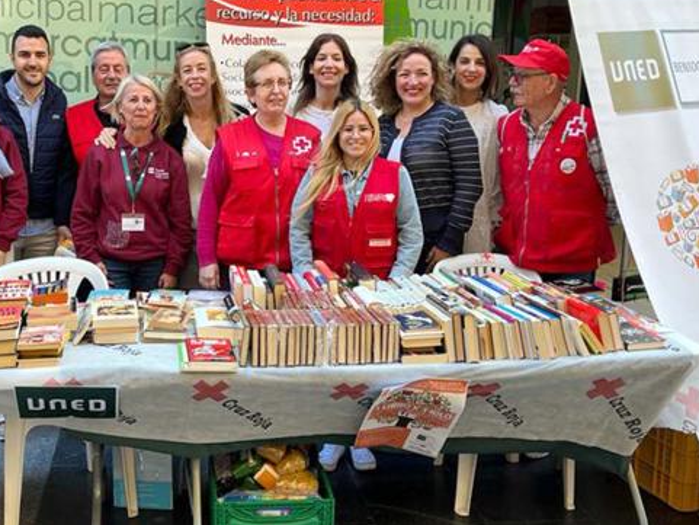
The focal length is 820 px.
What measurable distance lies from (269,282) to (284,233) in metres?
0.65

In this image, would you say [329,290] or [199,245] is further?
[199,245]

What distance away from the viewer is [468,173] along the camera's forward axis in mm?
3550

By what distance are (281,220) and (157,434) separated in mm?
1214

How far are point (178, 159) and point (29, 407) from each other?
4.80 ft

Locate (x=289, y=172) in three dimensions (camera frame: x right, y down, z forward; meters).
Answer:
(-0.24, -0.37, 3.35)

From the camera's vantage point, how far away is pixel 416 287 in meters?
2.90

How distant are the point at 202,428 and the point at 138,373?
0.27m

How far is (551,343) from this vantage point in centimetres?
261

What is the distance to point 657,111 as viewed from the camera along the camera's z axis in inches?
120

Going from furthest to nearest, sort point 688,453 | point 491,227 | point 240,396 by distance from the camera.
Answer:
point 491,227
point 688,453
point 240,396

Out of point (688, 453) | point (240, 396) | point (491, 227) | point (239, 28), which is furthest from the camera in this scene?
point (239, 28)

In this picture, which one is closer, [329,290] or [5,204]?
[329,290]

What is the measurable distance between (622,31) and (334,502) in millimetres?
1937

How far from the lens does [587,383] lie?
265 centimetres

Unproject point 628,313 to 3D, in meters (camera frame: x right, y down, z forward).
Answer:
(0.94, 0.17, 2.93)

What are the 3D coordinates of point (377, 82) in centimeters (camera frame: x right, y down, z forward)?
(12, -82, 375)

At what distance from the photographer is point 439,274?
3.10 metres

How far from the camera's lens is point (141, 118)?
3300mm

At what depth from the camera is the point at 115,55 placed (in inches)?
150

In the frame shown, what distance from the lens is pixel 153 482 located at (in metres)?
2.89

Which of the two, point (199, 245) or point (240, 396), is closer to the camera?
point (240, 396)

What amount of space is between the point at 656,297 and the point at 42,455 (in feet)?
7.94
